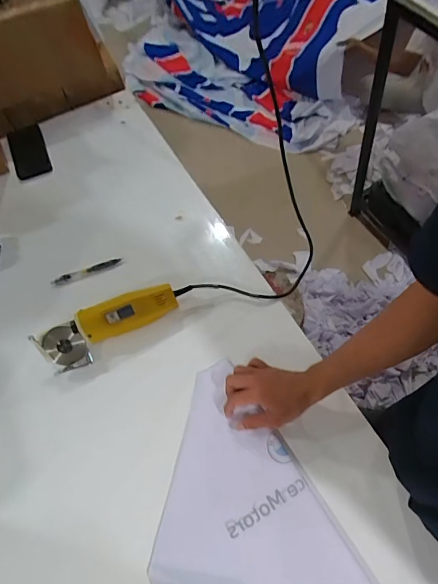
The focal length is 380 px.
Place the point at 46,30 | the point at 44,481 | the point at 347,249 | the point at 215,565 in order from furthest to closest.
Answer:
1. the point at 347,249
2. the point at 46,30
3. the point at 44,481
4. the point at 215,565

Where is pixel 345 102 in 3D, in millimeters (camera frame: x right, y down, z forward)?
(663, -916, 2088)

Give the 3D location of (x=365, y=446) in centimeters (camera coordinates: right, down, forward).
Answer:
(21.6, 22.8, 50.7)

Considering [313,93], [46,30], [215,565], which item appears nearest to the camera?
[215,565]

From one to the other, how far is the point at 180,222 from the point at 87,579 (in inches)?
26.09

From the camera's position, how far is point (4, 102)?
43.03 inches

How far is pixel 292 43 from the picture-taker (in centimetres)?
224.9

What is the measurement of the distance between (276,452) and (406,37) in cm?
191.9

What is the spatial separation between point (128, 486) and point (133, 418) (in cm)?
10.8

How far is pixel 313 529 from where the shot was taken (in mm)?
469

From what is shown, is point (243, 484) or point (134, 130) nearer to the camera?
point (243, 484)

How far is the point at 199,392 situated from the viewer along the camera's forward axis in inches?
24.64

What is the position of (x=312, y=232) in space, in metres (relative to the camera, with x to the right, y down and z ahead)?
(0.461, -0.257, 1.866)

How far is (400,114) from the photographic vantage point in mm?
2019

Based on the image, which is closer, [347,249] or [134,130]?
[134,130]

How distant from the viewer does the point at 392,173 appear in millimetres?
1562

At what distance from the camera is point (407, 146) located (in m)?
1.274

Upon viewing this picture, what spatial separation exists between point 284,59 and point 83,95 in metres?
1.500

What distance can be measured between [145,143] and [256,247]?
90.5 centimetres

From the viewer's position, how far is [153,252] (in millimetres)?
822

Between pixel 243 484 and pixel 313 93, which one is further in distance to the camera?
pixel 313 93

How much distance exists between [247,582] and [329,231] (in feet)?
5.411

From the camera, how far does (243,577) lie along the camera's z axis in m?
0.449
